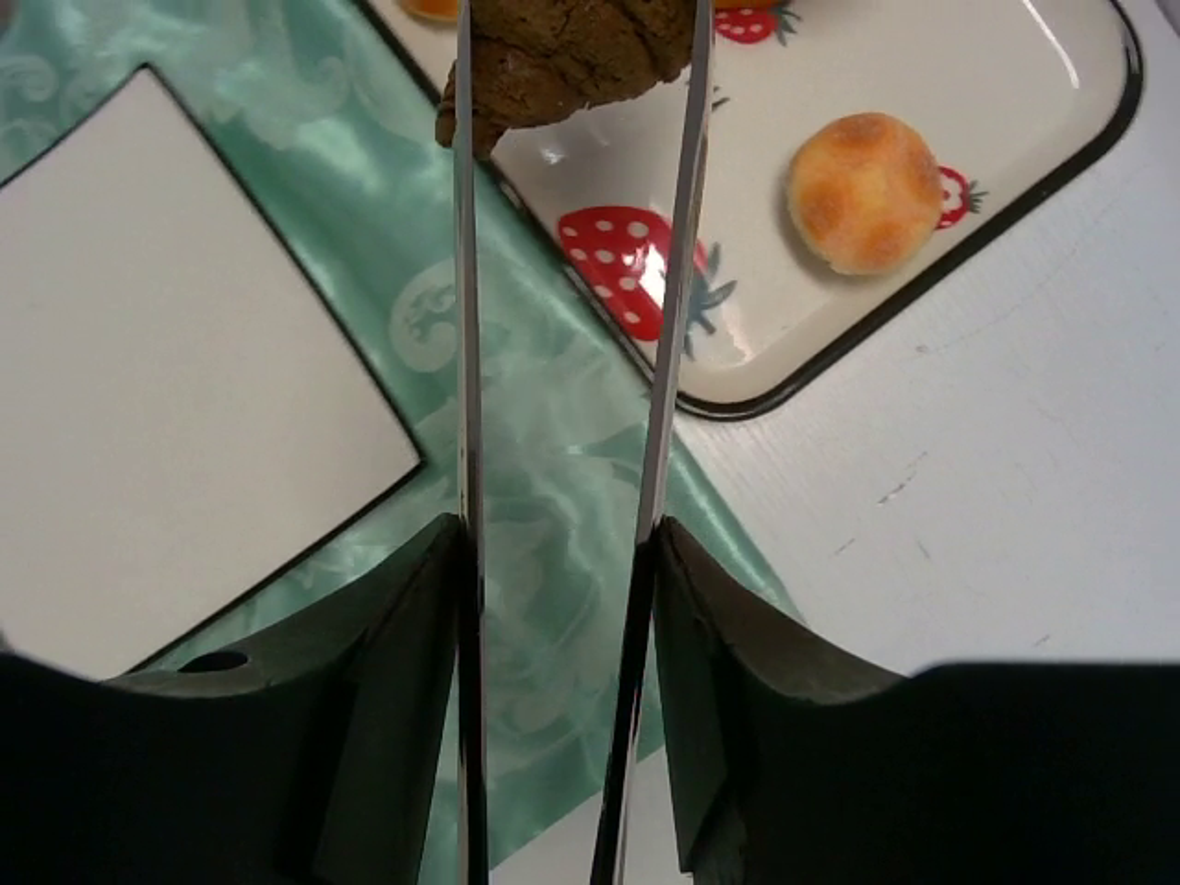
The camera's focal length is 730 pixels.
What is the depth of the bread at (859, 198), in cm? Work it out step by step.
Real size ≈ 6.3 cm
Endpoints: (810, 248), (921, 137)
Size in pixels = √((921 − 810)² + (248 − 137)²) = 157 px
Depth = focal length × real size / size in pixels = 730 × 6.3 / 157 = 29.3 cm
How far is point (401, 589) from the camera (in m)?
0.102
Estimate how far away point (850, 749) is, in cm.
4.8
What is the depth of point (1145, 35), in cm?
32.7
